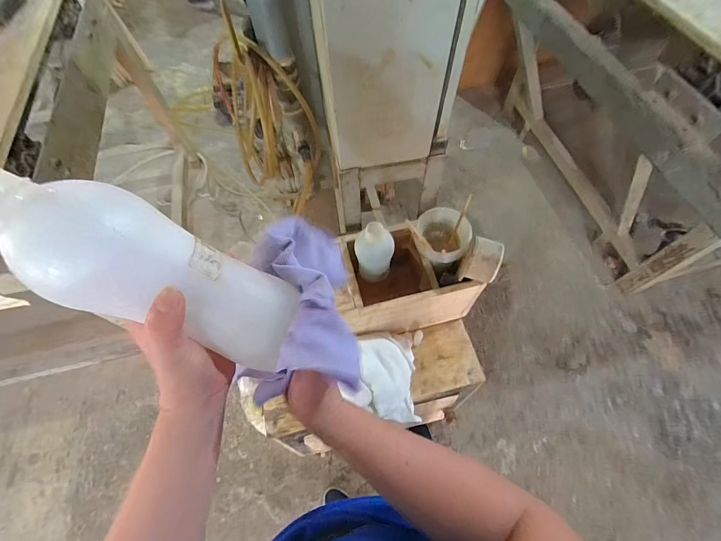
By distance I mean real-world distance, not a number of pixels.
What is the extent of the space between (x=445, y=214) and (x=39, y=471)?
163.0 cm

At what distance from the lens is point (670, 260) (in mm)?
1191

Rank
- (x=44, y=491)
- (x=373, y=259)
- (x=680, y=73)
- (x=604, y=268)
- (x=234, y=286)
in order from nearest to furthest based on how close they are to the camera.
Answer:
(x=234, y=286) < (x=373, y=259) < (x=680, y=73) < (x=44, y=491) < (x=604, y=268)

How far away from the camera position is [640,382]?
128.6 centimetres

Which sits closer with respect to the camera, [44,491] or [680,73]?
[680,73]

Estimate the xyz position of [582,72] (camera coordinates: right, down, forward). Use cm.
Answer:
(65.8, -58.7, 99.3)

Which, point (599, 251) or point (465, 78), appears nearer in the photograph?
point (599, 251)

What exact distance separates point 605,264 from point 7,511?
97.13 inches

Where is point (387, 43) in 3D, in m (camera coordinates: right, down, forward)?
(0.034, -0.292, 0.431)

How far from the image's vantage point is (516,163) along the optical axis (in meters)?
1.790

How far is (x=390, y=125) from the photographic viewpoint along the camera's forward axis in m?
0.544

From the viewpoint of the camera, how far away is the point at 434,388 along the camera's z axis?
0.763m

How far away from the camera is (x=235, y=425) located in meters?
1.233

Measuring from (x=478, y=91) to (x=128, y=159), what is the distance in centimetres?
190.2

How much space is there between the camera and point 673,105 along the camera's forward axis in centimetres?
82.9

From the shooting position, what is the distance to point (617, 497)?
112.0 centimetres

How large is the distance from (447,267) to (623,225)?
3.392 ft

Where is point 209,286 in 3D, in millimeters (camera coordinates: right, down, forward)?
(-108, 12, 239)

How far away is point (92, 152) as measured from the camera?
0.928 metres

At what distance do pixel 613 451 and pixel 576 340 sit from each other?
394 mm

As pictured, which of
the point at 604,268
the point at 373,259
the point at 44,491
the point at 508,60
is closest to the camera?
the point at 373,259

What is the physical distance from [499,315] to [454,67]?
1125 millimetres

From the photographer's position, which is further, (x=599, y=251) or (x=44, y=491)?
(x=599, y=251)
